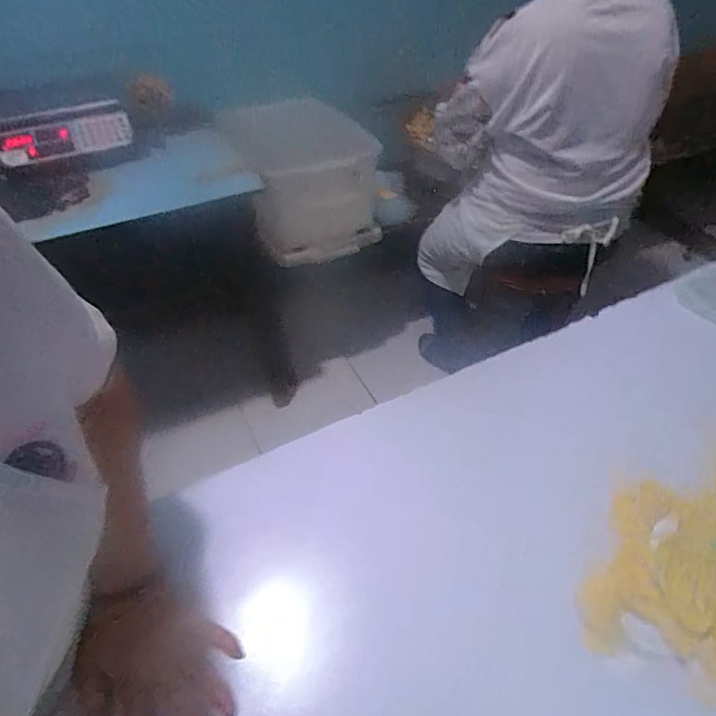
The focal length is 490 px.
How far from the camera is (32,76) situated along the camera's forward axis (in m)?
1.085

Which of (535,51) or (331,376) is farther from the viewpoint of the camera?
(331,376)

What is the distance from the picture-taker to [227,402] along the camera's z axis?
5.229ft

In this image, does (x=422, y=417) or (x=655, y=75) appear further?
(x=655, y=75)

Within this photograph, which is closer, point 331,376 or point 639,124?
point 639,124

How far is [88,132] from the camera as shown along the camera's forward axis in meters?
1.152

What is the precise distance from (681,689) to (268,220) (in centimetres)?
122.3

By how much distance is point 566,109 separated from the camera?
3.122ft

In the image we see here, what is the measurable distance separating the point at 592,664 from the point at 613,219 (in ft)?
3.193

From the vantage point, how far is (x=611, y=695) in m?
0.429

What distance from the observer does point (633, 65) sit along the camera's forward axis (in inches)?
36.94

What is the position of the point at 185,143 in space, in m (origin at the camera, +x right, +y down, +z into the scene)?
(-0.431, -0.538, 1.230)

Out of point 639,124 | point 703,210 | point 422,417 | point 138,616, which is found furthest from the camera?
point 703,210

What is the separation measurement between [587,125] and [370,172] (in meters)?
0.499

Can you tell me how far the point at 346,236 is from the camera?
4.493 feet

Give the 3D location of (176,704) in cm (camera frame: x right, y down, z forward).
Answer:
(-15.7, 29.9, 42.4)

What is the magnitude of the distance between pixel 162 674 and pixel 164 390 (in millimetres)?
1201

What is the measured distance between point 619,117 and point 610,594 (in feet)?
3.010

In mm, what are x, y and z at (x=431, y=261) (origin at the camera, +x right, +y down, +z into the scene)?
(222, -293, 1484)

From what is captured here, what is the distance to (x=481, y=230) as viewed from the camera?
47.14 inches

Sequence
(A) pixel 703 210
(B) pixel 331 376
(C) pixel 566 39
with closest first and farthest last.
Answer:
(C) pixel 566 39
(A) pixel 703 210
(B) pixel 331 376

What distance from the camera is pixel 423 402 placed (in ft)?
2.131

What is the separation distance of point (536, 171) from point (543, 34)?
0.814 feet
